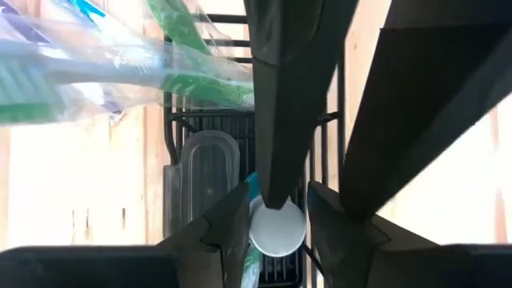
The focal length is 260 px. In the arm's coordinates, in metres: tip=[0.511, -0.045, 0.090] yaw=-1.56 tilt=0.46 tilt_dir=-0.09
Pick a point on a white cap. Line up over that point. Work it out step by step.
White cap: at (278, 225)
Where the gripper would land: (265, 183)
Gap right in the picture ≈ -0.003 m
Gap up in the picture ≈ -0.012 m
Picture right, in the arm's axes = (cos(yaw), sin(yaw)) = (cos(-1.56), sin(-1.56)) = (0.011, -1.000)
Picture up, in the arm's axes = (-sin(yaw), cos(yaw)) = (1.000, 0.011)
Move = gap right * picture right + gap up * picture up = -0.003 * (0.011, -1.000) + (-0.012) * (1.000, 0.011) = (-0.012, 0.003) m
Goal = tip + move = (0.511, -0.045) + (-0.012, 0.003) = (0.499, -0.042) m
Length of the move = sqrt((-0.012)^2 + 0.003^2) = 0.012 m
Already lined up (within 0.02 m)? 0.012 < 0.02, so yes
